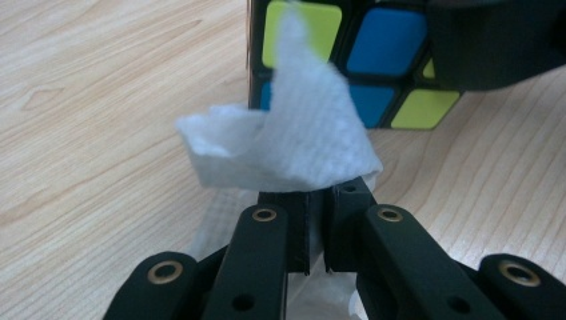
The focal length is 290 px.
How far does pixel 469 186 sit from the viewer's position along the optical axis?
13.7 cm

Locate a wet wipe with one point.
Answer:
(294,142)

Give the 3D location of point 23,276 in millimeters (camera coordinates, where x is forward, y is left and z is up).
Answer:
(108, 98, -44)

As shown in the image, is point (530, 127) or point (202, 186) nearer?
point (202, 186)

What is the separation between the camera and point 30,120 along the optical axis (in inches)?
5.70

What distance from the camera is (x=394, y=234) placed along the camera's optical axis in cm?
6.3

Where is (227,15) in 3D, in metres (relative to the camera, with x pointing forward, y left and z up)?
(0.196, 0.038, 0.099)

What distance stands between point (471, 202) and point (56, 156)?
0.637ft

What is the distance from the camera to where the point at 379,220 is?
0.222 feet

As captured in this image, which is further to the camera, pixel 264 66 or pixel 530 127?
pixel 530 127

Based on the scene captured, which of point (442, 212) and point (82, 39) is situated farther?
point (82, 39)

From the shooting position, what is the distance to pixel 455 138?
15.1cm

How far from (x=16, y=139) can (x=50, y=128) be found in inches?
0.57

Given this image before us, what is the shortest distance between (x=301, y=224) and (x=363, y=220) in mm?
17

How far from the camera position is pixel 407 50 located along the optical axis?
0.202ft

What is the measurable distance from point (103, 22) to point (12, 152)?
0.102 m

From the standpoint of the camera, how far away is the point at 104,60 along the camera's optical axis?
16.9 cm

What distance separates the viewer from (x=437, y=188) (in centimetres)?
13.5
